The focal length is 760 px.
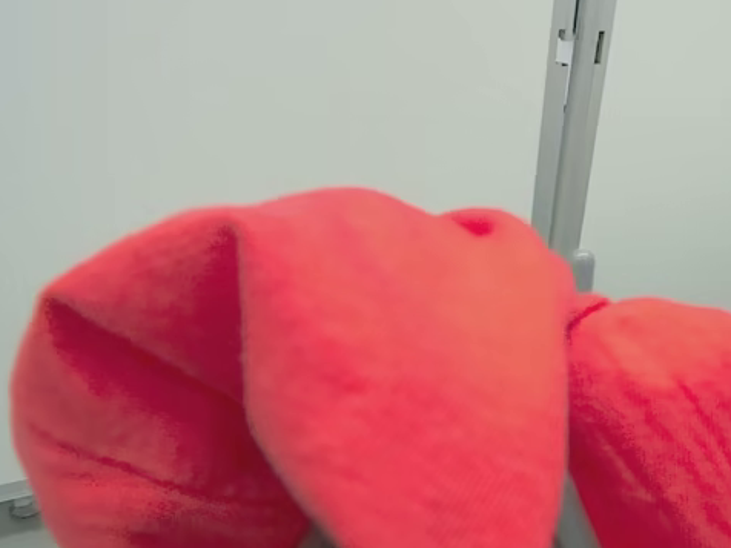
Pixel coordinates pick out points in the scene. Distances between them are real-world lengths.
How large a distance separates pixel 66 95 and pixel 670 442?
2.120ft

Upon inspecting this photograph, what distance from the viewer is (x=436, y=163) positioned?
80.3cm

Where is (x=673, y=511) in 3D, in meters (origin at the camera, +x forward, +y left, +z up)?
(0.089, -0.039, -0.030)

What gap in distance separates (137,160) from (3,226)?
125 mm

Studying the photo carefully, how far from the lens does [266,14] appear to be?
0.680 metres

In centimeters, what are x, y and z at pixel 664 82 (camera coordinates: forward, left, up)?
(86.5, -35.2, 22.6)

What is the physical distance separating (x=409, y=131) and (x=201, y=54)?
0.218 m

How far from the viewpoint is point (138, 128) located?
679 millimetres

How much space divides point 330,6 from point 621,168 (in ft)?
1.339

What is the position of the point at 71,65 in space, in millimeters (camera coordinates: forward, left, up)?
(639, 238, 171)

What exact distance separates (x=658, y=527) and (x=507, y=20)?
29.32 inches

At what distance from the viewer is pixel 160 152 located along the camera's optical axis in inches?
27.30

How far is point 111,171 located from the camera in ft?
2.243

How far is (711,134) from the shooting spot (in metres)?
0.922

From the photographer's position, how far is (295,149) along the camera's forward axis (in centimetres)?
74.0

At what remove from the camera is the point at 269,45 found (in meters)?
0.692

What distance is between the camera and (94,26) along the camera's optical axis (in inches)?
24.91

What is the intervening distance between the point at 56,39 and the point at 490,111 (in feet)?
1.379
